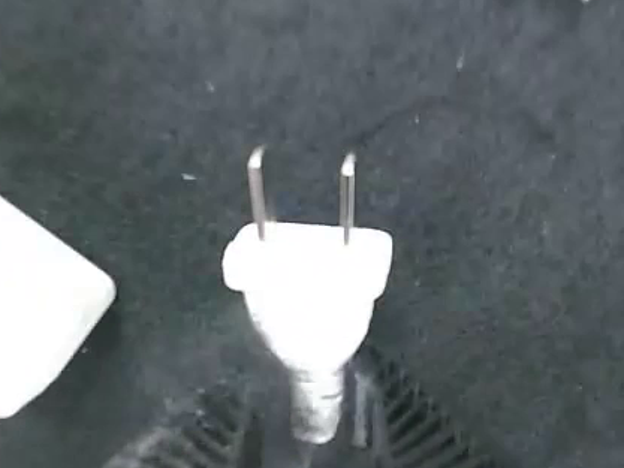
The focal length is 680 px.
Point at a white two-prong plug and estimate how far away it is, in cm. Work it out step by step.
Pixel: (312, 280)
Opposite edges: (223, 270), (371, 310)
Size in the image = sqrt((371 - 223)^2 + (310 - 270)^2) = 153 px
True size: about 2.3 cm
Distance from the camera = focal length * true size / size in the image = 680 * 2.3 / 153 = 10.2 cm
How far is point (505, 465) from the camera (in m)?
0.094
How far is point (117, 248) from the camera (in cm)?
13.3
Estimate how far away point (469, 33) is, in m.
0.122
